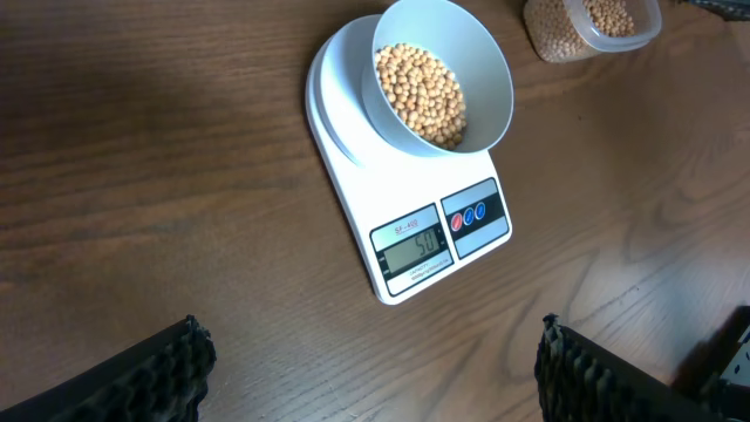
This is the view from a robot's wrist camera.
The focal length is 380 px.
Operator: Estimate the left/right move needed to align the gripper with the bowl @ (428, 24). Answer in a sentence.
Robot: I need to move sideways to line up with the bowl, and the move is 0.039 metres to the right.
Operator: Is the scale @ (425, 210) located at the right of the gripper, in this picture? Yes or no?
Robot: Yes.
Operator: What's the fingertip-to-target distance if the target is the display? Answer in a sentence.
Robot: Right now, the display is 0.220 metres from the gripper tips.
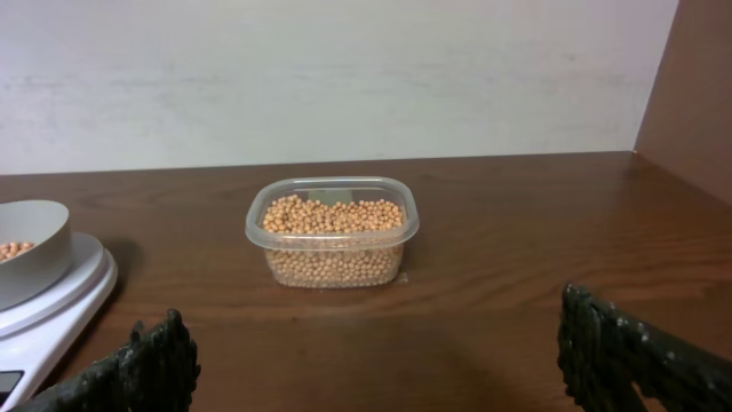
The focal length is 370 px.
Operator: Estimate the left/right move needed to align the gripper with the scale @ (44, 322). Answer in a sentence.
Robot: I need to move sideways to line up with the scale, and the move is 0.265 metres to the left.
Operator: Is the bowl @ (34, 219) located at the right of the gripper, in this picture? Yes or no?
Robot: No.
